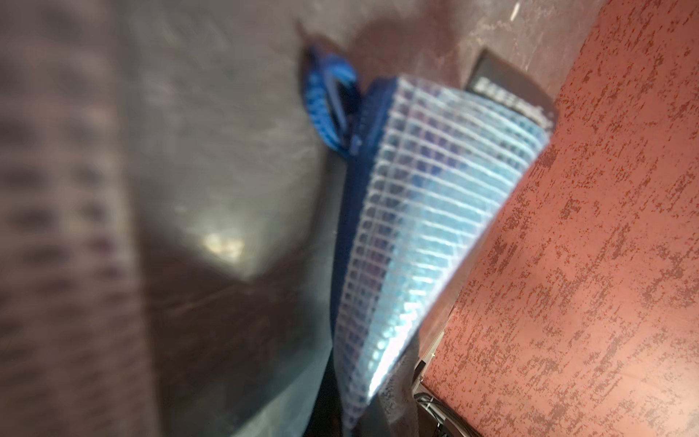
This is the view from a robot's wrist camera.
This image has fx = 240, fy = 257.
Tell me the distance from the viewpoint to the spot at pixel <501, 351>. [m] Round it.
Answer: about 0.60 m
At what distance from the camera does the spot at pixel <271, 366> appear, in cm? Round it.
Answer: about 7 cm
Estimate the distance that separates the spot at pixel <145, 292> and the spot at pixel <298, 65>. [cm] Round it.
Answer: about 4 cm
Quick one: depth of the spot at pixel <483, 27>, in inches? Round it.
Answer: about 4 in
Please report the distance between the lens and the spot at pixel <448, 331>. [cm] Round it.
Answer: about 68 cm
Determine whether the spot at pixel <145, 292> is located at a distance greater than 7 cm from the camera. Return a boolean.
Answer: false
